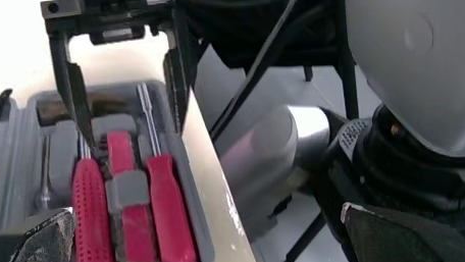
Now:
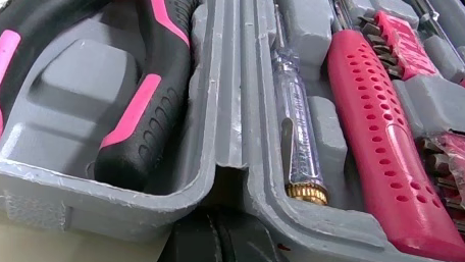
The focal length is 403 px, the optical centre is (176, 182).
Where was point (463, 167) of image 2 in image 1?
[123, 228]
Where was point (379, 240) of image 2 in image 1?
out of view
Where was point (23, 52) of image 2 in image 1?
out of view
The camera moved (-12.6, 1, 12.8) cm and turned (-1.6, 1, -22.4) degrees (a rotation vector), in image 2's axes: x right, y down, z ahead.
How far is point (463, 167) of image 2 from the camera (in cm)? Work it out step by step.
Same point in image 1: (123, 228)
Lens distortion: small
Without the rotation = (123, 228) rotated by (1.6, -1, 22.4) degrees = (105, 192)
Shift in x = 105 - 463 = -358 px
Pixels from centre = 105 - 176 = -71 px
Depth = (focal length × move right - pixels from centre × move ahead) / shift = (403 × (-12.6) - (-71) × 12.8) / (-358) = (-5077.8 - (-908.8)) / (-358) = -4169 / (-358) = 11.6 cm
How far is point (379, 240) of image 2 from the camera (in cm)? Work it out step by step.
Same point in image 1: out of view, so can't triangulate
Depth by eye ≈ 8.6 cm
